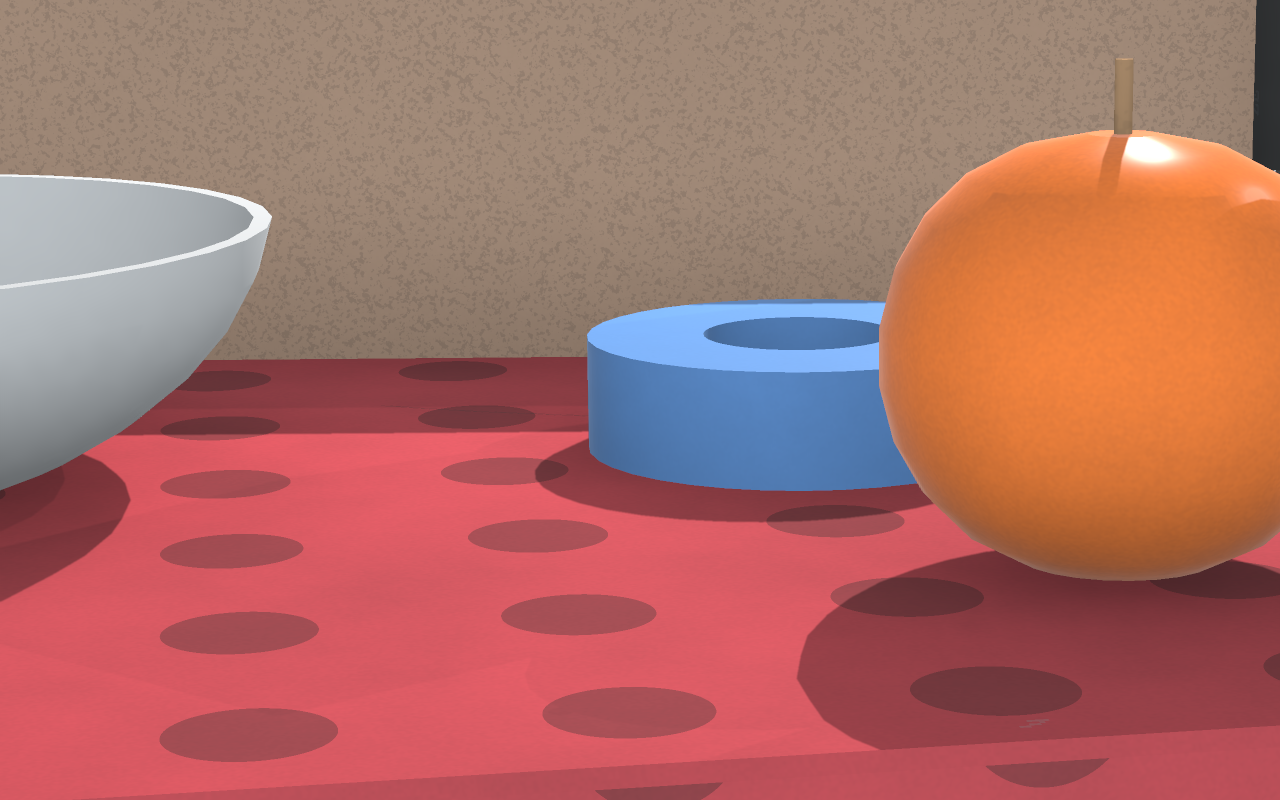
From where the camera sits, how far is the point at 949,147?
58.3cm

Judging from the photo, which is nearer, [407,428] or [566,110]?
[407,428]

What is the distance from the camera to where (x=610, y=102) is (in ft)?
1.913

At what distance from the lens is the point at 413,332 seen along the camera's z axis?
0.593 meters

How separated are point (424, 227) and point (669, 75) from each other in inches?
2.21

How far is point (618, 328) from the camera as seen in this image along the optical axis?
51.3 cm

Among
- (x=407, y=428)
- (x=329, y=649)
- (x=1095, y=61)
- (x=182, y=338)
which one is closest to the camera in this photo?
(x=329, y=649)

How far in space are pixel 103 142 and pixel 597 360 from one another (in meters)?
0.141

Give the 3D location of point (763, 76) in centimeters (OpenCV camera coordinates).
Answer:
(2.4, -6.2, 58.1)

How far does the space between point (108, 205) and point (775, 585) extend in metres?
0.179

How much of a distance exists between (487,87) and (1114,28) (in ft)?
0.397

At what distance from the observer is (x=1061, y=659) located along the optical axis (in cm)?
38.0

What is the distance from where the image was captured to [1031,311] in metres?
0.390

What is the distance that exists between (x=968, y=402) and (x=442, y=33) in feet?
0.704

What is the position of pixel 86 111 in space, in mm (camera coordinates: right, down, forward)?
(-108, -56, 586)

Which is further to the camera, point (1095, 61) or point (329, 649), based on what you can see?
point (1095, 61)

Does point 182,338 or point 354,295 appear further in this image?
point 354,295

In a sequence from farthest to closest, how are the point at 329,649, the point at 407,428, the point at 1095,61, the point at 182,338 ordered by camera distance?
the point at 1095,61 > the point at 407,428 > the point at 182,338 > the point at 329,649

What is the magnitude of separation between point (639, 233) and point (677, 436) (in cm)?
11.4

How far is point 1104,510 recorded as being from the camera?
39.4cm

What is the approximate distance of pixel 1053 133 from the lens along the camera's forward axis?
0.582 metres

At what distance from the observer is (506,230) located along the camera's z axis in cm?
58.8

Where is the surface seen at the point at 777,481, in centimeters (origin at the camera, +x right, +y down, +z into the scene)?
(2.2, 1.3, 47.5)
